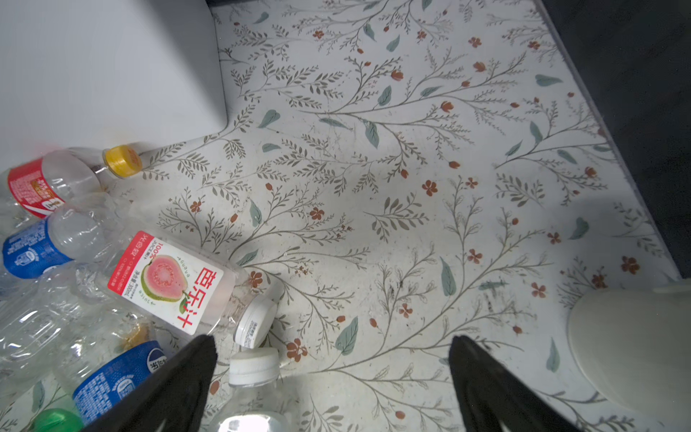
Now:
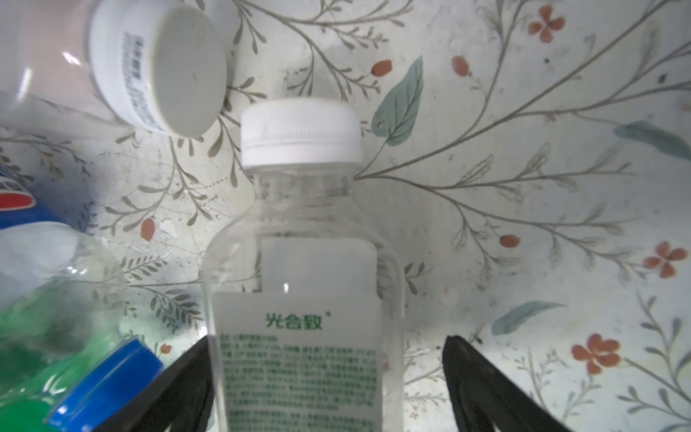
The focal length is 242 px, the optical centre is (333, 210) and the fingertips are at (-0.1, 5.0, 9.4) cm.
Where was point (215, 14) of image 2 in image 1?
[273, 287]
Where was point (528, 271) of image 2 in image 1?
out of view
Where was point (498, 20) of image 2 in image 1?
[387, 306]
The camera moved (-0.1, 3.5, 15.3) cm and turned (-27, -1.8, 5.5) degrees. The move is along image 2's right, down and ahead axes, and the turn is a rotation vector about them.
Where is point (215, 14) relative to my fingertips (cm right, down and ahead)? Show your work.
Same point in image 1: (273, 287)
Lens distortion: small, but non-square pixels can throw off triangulation
Estimated depth ≈ 10.2 cm
Right of the camera ≈ -5.0 cm
Down from the camera ≈ -7.8 cm
Offset = (right, down, depth) − fingertips = (-5.0, -7.8, 10.2) − (-0.1, 5.0, 9.4) = (-4.9, -12.8, 0.8) cm
Between the fingers? no
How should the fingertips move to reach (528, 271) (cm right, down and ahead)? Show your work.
Same point in image 1: out of view, so can't triangulate
Estimated depth ≈ 10.6 cm
Right of the camera ≈ 8.6 cm
Down from the camera ≈ 2.5 cm
Offset = (right, down, depth) − fingertips = (8.6, 2.5, 10.6) − (-0.1, 5.0, 9.4) = (8.7, -2.5, 1.2) cm
Between the fingers? no
